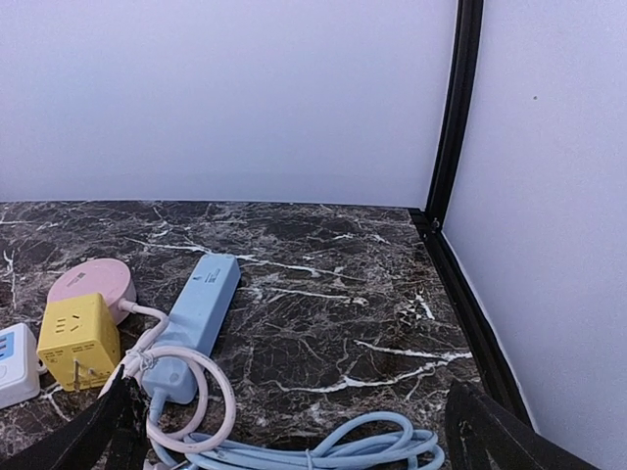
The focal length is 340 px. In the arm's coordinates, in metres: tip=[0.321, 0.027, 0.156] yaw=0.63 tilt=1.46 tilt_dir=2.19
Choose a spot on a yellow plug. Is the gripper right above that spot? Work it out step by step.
Yellow plug: at (79, 337)
Where the gripper would land: below the image
Error right in the image ≈ -0.171 m
Error up in the image ≈ 0.086 m
Image right, in the arm's axes = (cos(yaw), sin(yaw)) = (cos(0.63), sin(0.63)) = (0.808, 0.589)
Image up, in the arm's axes = (-sin(yaw), cos(yaw)) = (-0.589, 0.808)
Move = error right × image right + error up × image up = -0.171 × (0.808, 0.589) + 0.086 × (-0.589, 0.808) = (-0.189, -0.031) m
New position = tip + move = (0.321, 0.027) + (-0.189, -0.031) = (0.132, -0.004) m
Length of the move = √((-0.189)² + (-0.031)²) = 0.192 m
Lined up (within 0.02 m)? 0.192 ≥ 0.02, so no
